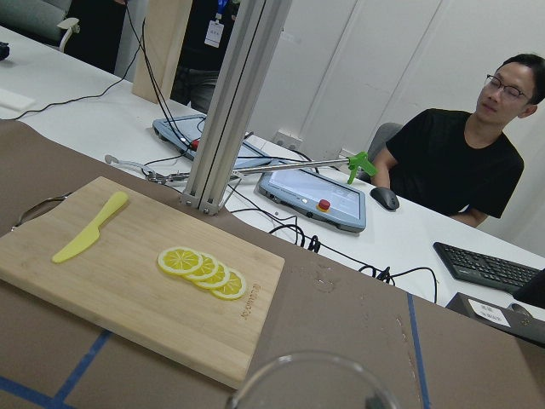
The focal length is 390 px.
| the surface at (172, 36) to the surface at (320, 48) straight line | 134.9 cm. |
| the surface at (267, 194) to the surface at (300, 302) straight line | 47.6 cm. |
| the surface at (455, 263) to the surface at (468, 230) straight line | 33.2 cm. |
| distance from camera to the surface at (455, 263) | 105.0 cm. |
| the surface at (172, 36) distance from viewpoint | 118.5 cm. |
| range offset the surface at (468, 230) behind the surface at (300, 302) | 74.2 cm. |
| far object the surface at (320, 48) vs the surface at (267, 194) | The surface at (320, 48). |
